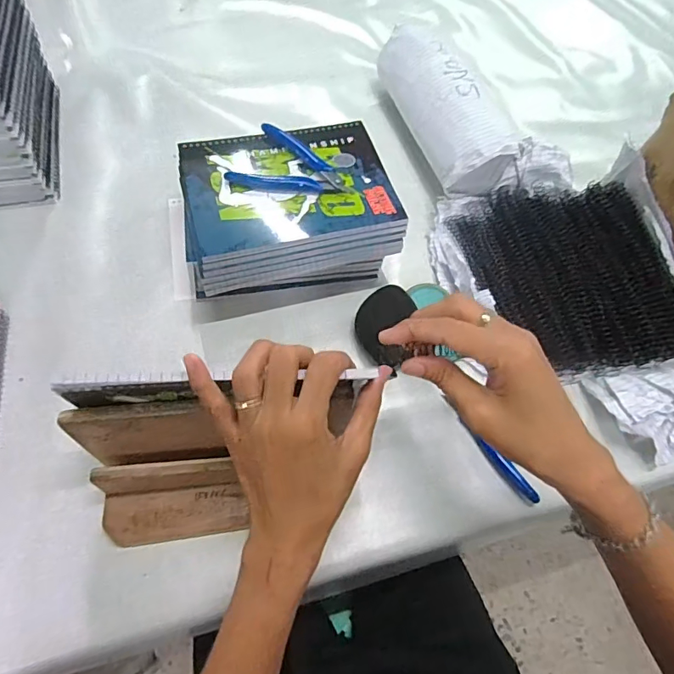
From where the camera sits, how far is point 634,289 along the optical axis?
0.51 meters

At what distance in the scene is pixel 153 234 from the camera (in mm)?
530

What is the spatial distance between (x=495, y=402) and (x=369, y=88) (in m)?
0.56

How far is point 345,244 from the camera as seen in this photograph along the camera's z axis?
0.46 metres

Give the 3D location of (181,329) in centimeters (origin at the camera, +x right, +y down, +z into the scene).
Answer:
(-15.6, -0.7, 47.9)

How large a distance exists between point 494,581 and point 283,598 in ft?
3.23

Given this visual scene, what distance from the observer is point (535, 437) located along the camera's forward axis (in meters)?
0.28

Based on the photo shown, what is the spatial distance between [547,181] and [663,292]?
17.6 cm

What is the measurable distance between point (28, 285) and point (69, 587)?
0.961 ft

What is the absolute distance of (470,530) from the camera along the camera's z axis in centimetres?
41.8

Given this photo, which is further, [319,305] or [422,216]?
[422,216]

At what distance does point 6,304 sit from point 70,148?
220 mm

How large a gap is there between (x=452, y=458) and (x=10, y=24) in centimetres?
60.4

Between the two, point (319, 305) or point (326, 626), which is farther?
point (326, 626)

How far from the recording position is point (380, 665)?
0.51 meters

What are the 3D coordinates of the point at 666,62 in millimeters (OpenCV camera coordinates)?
(539, -449, 781)

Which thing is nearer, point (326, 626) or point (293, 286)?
point (293, 286)

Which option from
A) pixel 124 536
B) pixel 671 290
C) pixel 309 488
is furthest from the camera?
pixel 671 290

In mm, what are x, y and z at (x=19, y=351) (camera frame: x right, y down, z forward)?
(-300, 14, 451)

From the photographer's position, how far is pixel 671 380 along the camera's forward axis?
47.0 cm

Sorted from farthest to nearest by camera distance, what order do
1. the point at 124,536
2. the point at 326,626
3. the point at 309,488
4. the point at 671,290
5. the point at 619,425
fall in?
the point at 326,626
the point at 671,290
the point at 619,425
the point at 124,536
the point at 309,488

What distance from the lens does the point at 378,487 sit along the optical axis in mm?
425

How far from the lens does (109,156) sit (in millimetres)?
575
